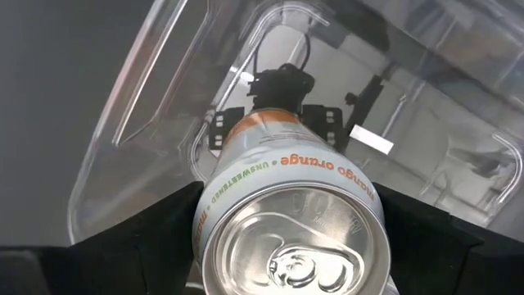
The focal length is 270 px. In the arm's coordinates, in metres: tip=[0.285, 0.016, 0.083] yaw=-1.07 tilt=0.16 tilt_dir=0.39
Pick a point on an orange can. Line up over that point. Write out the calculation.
Orange can: at (291, 213)
Spot straight below the gripper: (288, 196)
Error right in the image: about -0.003 m
Error up in the image: about 0.007 m, after correcting for the viewing angle (in raw pixels, the point is below the landing spot)
Image right, in the arm's axes = (cos(yaw), sin(yaw)) = (cos(-1.07), sin(-1.07)) = (0.480, -0.877)
Image up, in the arm's axes = (-sin(yaw), cos(yaw)) = (0.877, 0.480)
Move = error right * image right + error up * image up = -0.003 * (0.480, -0.877) + 0.007 * (0.877, 0.480) = (0.005, 0.006) m
New position = tip + move = (0.285, 0.016) + (0.005, 0.006) = (0.290, 0.022) m
Distance to move = sqrt(0.005^2 + 0.006^2) = 0.008 m
Lined up before the move (within 0.02 m)? 0.008 < 0.02, so yes
